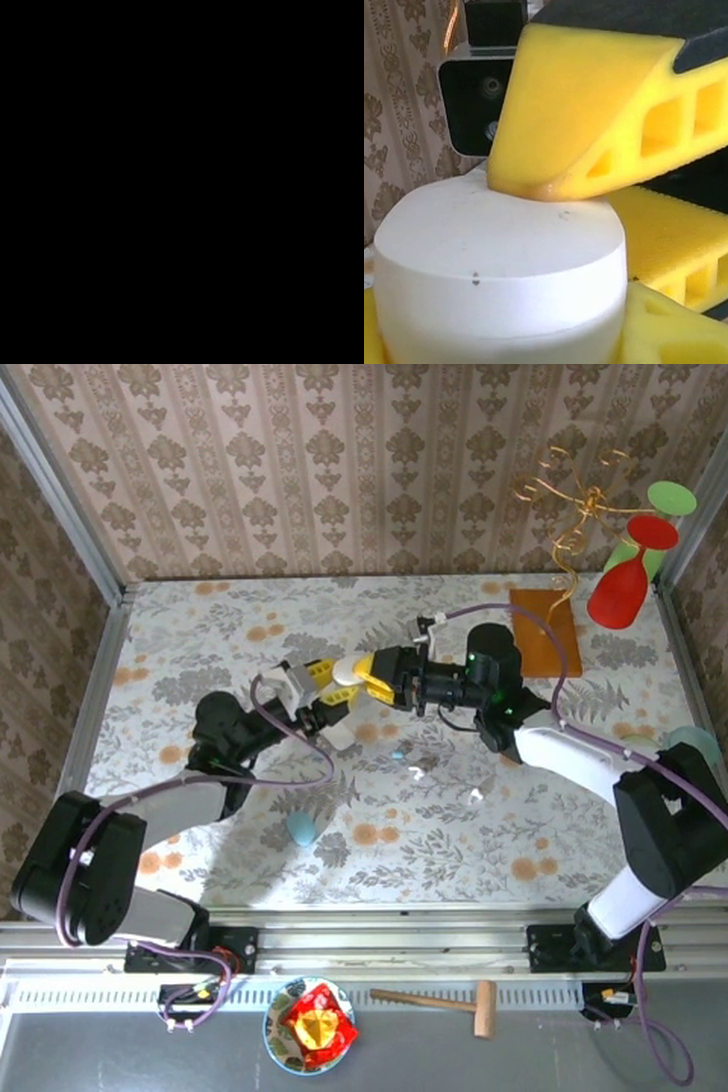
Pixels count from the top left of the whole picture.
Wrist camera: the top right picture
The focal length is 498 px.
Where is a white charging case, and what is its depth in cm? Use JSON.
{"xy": [499, 275], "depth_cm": 6.4}
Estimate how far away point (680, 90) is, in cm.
8.6
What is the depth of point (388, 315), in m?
0.069
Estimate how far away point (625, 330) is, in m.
0.072
